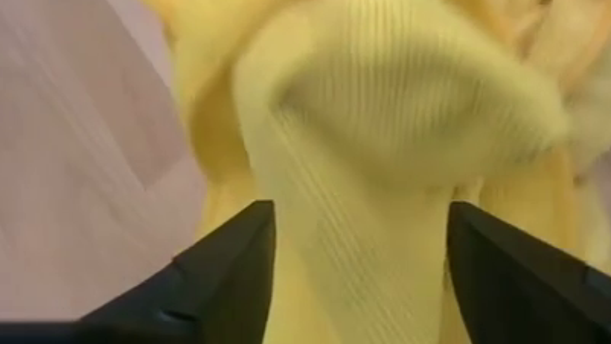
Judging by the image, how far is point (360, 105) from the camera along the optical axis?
0.137 meters

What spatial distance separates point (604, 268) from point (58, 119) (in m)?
0.330

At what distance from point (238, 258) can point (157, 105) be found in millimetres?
260

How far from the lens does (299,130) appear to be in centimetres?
13.9

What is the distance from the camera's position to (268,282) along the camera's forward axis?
0.315 ft

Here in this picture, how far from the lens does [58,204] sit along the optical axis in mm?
316

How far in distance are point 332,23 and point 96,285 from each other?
0.241 meters

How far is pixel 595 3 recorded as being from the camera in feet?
0.518

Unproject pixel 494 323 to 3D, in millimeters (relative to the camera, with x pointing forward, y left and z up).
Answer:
(86, -32, -26)

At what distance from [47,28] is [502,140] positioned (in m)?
0.324

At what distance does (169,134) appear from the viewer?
0.312 metres

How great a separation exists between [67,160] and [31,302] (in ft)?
0.287

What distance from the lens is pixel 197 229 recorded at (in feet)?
0.974

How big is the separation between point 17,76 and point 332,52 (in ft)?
0.973

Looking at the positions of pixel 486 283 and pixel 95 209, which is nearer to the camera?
pixel 486 283

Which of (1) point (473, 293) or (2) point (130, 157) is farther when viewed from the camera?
(2) point (130, 157)

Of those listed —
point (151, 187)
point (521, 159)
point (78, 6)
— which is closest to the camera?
point (521, 159)

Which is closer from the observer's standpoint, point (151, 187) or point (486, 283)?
point (486, 283)

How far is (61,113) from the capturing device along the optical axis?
329 mm

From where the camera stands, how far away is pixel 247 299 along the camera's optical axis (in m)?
0.081

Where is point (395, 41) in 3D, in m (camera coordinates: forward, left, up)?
(0.127, -0.024, 0.034)

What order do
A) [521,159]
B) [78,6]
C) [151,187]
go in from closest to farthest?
[521,159] < [151,187] < [78,6]

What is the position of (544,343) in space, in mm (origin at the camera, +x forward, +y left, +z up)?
(70, -34, -24)
